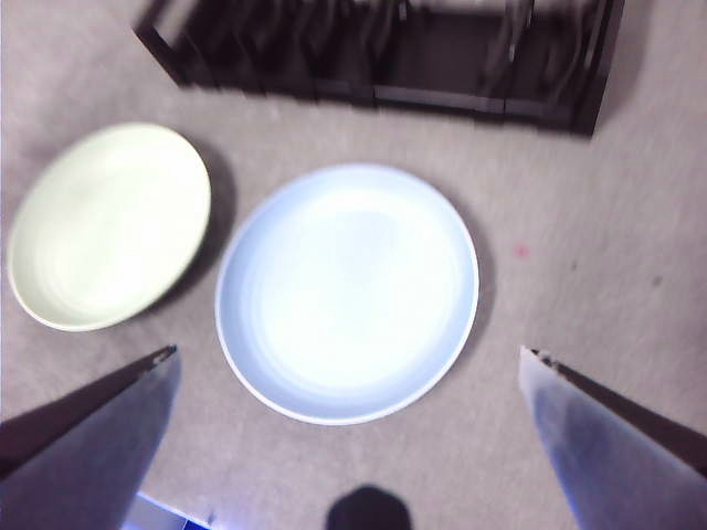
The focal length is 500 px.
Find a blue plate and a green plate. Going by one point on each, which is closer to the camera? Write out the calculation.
Blue plate: pixel (348, 289), depth ≈ 38.7 cm
Green plate: pixel (108, 224), depth ≈ 46.7 cm
Comparison: 38.7 < 46.7
Closer to the camera: blue plate
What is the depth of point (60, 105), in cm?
54.5
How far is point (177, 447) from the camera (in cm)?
9.5
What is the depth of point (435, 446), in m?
0.33
